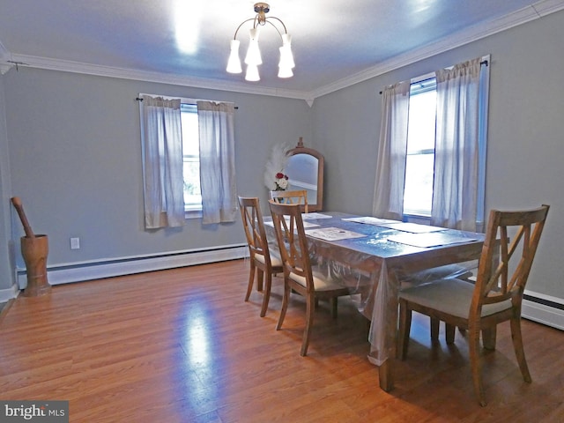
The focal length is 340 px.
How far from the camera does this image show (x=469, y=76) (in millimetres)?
2891

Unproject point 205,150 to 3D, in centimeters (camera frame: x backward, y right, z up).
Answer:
(-426, -96, 77)

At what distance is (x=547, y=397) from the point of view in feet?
5.61

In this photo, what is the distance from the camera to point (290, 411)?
1.63 metres

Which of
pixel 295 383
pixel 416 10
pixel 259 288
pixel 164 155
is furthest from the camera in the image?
pixel 164 155

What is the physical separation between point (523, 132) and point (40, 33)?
158 inches

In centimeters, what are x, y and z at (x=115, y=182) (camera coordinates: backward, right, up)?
(-386, -192, 33)

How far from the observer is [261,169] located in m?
4.77

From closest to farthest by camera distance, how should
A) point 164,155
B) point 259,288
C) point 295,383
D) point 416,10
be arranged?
point 295,383 < point 416,10 < point 259,288 < point 164,155

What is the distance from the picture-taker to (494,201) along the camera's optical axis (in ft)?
9.29

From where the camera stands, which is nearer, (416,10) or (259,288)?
(416,10)

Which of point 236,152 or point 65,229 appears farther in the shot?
point 236,152

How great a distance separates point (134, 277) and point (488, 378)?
3.51 metres

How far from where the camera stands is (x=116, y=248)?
12.9ft

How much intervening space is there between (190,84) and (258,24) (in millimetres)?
1953

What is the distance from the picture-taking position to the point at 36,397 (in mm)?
1742

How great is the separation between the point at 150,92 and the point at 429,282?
3.62 meters

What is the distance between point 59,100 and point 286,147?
9.12 feet

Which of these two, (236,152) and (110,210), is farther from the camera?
(236,152)

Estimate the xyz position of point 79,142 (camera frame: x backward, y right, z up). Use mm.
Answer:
(-3660, -2198, 752)

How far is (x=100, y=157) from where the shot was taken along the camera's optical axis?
3773mm

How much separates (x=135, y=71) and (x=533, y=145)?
3.95 meters

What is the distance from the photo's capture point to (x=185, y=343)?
2311 millimetres
